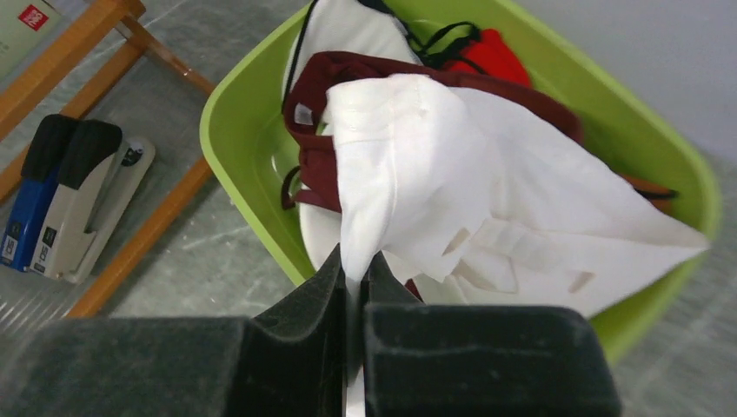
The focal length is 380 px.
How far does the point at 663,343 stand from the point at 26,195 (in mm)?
566

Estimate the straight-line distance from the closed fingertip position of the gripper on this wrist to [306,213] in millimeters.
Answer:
160

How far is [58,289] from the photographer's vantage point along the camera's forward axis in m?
0.361

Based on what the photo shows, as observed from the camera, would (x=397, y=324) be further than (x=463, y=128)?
No

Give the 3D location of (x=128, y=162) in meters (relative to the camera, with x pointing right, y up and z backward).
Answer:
(-0.247, 0.045, -0.374)

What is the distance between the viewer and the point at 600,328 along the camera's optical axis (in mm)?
261

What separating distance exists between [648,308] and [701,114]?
0.641 ft

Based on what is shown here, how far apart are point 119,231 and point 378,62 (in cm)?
30.2

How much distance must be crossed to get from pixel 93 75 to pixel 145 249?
9.50 inches

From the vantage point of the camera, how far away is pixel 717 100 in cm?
30.5

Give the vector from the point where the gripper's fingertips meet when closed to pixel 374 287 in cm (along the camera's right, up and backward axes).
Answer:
(0.5, -0.2, 5.4)

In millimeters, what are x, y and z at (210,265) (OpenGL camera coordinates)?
(-160, -57, -365)

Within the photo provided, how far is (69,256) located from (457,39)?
1.314 ft

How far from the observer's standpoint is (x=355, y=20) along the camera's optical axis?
337 millimetres

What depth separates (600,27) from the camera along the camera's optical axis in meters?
0.310

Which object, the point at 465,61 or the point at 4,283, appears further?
the point at 4,283

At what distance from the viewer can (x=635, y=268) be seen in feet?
0.627

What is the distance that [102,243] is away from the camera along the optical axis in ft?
1.175

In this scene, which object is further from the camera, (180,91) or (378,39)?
(180,91)

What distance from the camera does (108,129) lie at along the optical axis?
339 millimetres

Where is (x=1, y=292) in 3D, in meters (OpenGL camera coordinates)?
(-0.366, -0.084, -0.365)

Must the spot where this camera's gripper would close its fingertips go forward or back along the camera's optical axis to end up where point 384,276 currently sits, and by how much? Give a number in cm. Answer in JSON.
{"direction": "back", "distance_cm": 4.5}

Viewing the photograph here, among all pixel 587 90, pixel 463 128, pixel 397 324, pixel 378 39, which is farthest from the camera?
pixel 378 39

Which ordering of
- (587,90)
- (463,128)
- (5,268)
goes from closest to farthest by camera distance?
(463,128), (587,90), (5,268)

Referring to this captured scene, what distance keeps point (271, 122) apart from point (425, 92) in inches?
10.66

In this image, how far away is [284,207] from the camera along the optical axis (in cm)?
34.6

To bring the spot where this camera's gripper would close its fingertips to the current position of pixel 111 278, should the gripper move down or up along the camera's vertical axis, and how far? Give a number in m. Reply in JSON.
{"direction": "down", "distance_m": 0.048}
